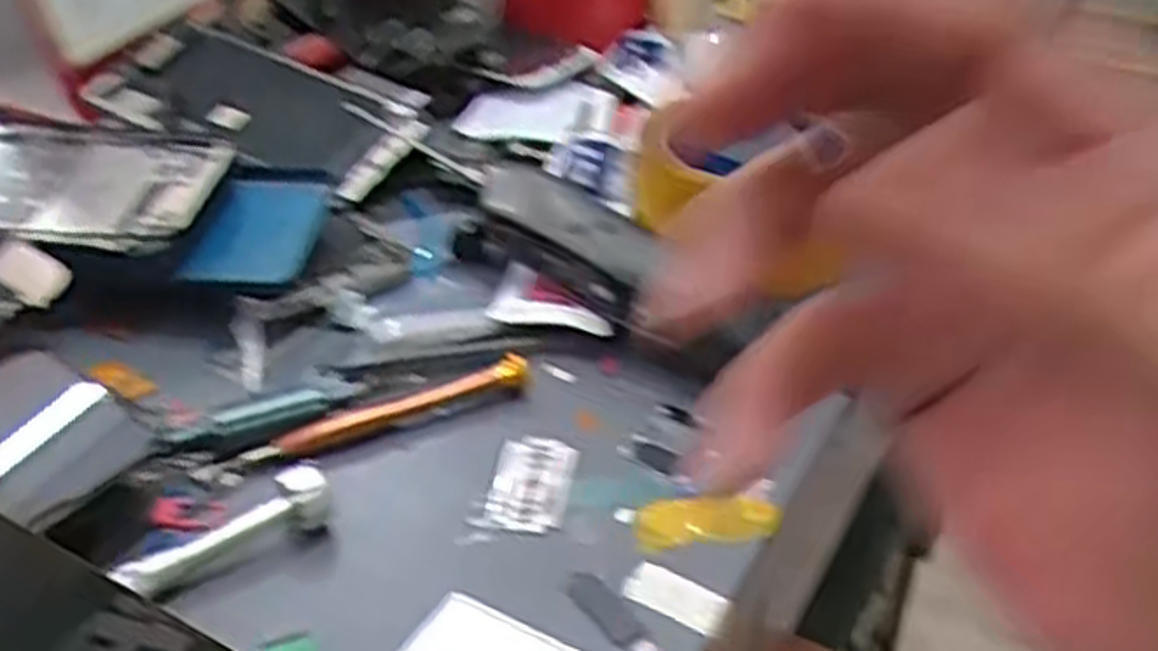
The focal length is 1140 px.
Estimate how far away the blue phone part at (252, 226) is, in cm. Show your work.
Opposite edges: (174, 277), (328, 186)
Actual size ≈ 7.0 cm
Size in the image = √((328 - 174)² + (277 - 186)²) = 179 px
Depth = focal length · actual size / size in the image = 1140 · 7.0 / 179 = 44.6 cm
